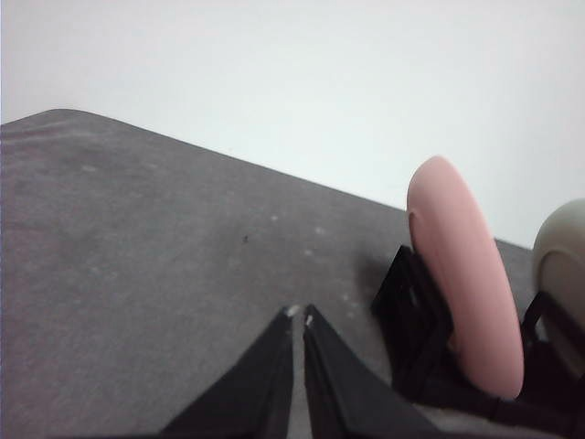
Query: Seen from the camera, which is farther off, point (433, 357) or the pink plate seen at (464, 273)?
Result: Point (433, 357).
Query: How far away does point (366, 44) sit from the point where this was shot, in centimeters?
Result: 65.5 centimeters.
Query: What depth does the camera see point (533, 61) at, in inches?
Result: 25.9 inches.
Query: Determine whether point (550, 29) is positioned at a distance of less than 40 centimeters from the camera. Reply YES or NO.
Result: NO.
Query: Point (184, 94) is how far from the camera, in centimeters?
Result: 68.9 centimeters.
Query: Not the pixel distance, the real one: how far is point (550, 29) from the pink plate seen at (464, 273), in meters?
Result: 0.568 meters.
